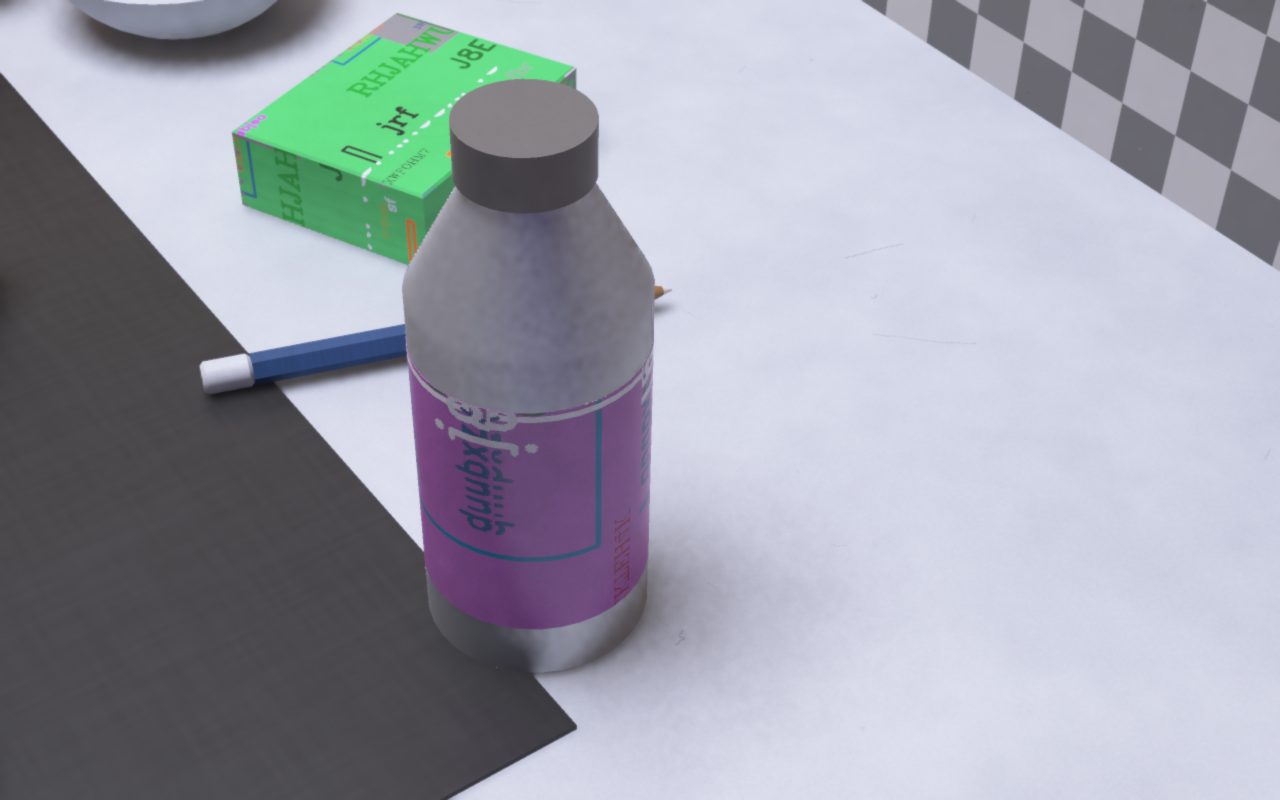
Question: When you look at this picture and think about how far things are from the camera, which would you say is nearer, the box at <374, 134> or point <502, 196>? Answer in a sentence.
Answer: Point <502, 196> sits closer.

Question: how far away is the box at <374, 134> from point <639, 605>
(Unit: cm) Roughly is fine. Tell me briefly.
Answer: About 20cm, straight-line.

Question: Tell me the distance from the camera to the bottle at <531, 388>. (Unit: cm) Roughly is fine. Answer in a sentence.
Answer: I'd say 38cm.

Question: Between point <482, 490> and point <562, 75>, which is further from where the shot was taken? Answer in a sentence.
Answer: Point <562, 75> lies farther out.

